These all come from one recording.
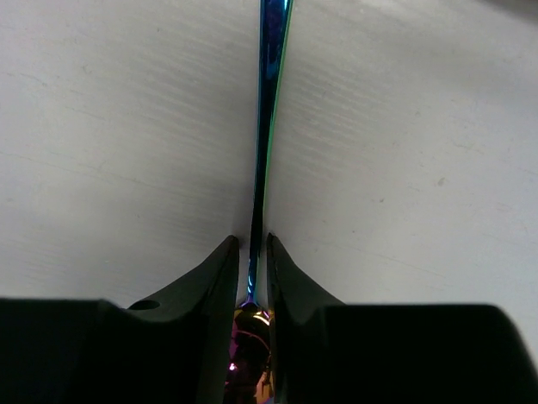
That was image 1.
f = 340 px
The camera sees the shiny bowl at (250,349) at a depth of 15.3 cm.
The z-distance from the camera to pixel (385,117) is 12.0 cm.
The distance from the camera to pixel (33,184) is 13.6 cm.
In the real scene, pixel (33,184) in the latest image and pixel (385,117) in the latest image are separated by 14.0 cm, point to point.
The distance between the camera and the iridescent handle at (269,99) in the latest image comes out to 11.8 cm.
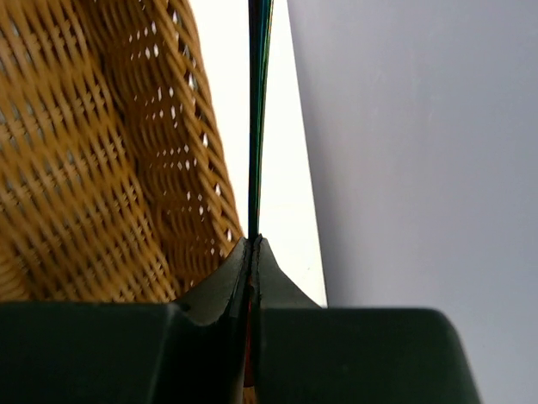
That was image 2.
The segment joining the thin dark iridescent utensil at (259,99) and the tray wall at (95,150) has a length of 10.0 cm.
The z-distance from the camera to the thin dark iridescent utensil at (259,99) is 11.6 cm.
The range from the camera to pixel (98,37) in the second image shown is 15.8 cm.
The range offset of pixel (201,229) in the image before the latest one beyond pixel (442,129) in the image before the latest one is 2.3 cm.
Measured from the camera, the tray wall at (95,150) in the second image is 16.8 cm away.
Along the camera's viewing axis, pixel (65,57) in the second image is 15.3 cm out.
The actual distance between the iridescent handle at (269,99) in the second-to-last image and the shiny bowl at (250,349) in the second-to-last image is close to 10.9 cm.
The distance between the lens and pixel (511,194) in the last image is 29.5 cm.
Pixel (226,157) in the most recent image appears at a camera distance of 26.3 cm.
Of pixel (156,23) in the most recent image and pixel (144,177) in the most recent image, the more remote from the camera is pixel (144,177) in the most recent image.
